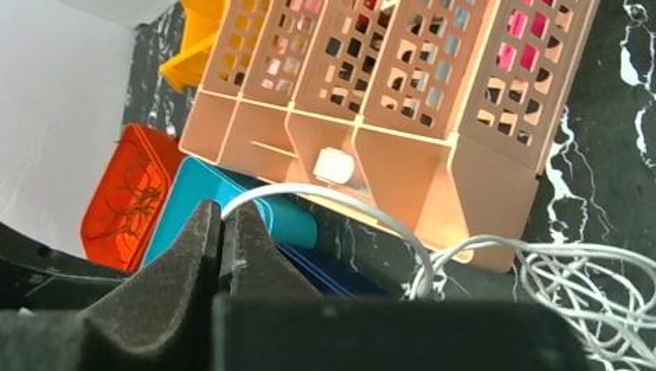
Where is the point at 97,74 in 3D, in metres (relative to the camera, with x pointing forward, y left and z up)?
(0.982, 0.393, 0.189)

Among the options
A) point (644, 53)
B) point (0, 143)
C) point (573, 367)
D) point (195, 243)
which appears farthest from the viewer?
point (0, 143)

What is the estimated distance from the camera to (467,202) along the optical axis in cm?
36.0

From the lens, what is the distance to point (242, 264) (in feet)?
0.319

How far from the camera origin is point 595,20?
39.7 centimetres

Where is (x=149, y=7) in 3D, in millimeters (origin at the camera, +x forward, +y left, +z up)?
(968, 300, 299)

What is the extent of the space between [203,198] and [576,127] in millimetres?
404

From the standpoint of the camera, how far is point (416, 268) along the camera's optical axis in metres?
0.457

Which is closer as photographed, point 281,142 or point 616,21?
point 616,21

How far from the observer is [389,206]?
17.26 inches

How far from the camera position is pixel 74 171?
924 millimetres

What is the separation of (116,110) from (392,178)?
27.67 inches

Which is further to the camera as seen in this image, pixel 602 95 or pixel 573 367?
pixel 602 95

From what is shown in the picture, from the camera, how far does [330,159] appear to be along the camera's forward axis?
1.507 ft

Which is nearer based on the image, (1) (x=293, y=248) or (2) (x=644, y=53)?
(2) (x=644, y=53)

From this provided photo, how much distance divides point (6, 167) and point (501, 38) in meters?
0.766

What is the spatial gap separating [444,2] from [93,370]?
0.446 m

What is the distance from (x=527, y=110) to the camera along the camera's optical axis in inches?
15.83

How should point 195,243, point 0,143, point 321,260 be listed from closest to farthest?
1. point 195,243
2. point 321,260
3. point 0,143

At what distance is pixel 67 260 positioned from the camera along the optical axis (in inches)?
10.62

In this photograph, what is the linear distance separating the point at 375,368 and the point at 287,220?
491mm

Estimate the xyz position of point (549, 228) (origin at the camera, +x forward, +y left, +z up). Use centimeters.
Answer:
(39.0, -13.4, -2.6)

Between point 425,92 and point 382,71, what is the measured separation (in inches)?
1.79
